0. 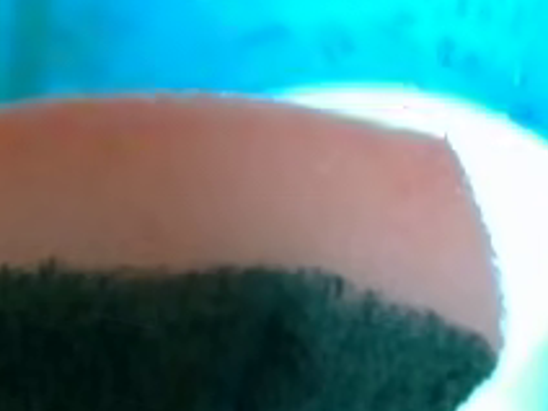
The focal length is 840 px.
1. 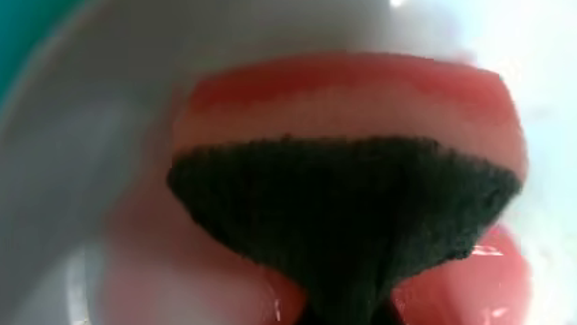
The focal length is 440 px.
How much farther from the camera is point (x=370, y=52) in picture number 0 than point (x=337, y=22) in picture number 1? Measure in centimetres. 14.8
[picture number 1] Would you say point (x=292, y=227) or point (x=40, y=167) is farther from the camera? point (x=40, y=167)
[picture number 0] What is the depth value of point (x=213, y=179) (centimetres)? 6.5
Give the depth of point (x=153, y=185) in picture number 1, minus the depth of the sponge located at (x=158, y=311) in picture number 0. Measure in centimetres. 4.1
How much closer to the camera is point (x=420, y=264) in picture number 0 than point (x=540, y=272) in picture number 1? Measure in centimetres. 3.8
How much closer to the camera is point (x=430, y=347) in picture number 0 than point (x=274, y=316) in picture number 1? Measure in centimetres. 4.0
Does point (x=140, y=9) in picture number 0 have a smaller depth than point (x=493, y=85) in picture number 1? No
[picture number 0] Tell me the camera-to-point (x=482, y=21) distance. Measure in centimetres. 24.2
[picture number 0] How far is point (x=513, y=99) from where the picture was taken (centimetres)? 24.5
